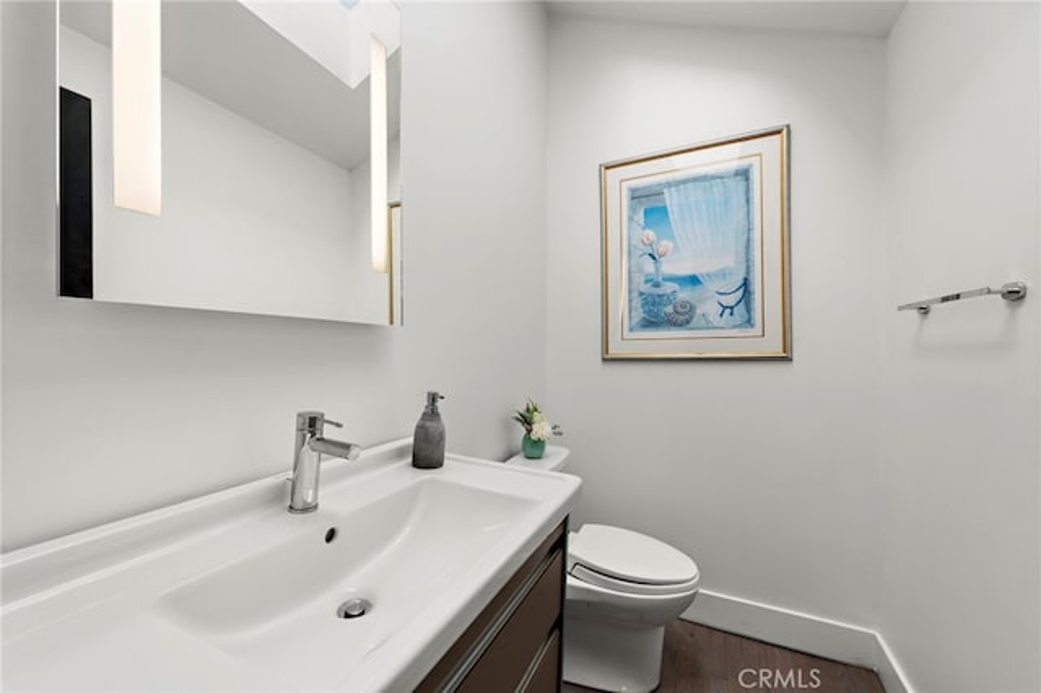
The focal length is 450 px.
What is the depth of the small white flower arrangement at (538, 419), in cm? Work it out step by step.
Edge pixels: (526, 401), (562, 435)
Actual span ≈ 18.7 cm
Span in the image = √((562 − 526)² + (435 − 401)²) = 50 px
Distance = focal length × actual span ÷ span in the image = 450 × 18.7 ÷ 50 = 168.3 cm
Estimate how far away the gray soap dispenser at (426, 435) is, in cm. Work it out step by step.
Edge pixels: (430, 391), (427, 469)
Actual span ≈ 18.2 cm
Span in the image = √((430 − 427)² + (469 − 391)²) = 78 px
Distance = focal length × actual span ÷ span in the image = 450 × 18.2 ÷ 78 = 105.0 cm
